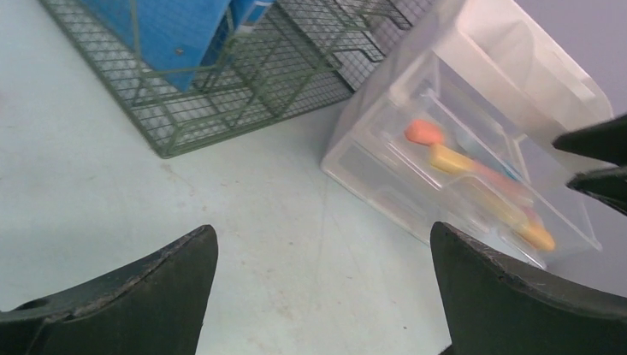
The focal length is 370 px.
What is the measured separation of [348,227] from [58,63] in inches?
13.30

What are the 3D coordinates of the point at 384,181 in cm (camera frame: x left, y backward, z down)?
(-9.1, -46.6, 0.6)

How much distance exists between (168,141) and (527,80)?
1.178 ft

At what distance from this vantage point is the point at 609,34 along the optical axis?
61.5cm

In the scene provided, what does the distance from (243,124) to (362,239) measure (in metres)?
0.199

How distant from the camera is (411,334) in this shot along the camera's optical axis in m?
0.396

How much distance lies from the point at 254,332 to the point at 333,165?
23.9 centimetres

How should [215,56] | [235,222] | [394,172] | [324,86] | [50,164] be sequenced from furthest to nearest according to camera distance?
[324,86]
[394,172]
[215,56]
[235,222]
[50,164]

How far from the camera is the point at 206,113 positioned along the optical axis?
0.419m

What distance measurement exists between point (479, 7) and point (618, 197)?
29.7 cm

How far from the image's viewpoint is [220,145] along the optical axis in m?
0.404

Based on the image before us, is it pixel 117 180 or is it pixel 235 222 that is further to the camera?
pixel 235 222

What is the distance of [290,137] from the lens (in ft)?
1.590

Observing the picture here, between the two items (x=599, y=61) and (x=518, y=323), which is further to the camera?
(x=599, y=61)

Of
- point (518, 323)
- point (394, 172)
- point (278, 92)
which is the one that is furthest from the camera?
point (278, 92)

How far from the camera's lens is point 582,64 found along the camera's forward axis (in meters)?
0.643

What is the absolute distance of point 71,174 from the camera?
0.295 metres

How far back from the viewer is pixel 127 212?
0.301 metres

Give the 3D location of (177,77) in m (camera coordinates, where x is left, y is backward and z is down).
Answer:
(0.147, -0.405, -0.108)

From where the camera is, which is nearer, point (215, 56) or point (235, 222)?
point (235, 222)

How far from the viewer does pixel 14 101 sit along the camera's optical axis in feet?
1.002

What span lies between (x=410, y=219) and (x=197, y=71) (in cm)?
32.2

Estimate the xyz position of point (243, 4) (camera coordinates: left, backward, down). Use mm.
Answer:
(65, -348, -160)
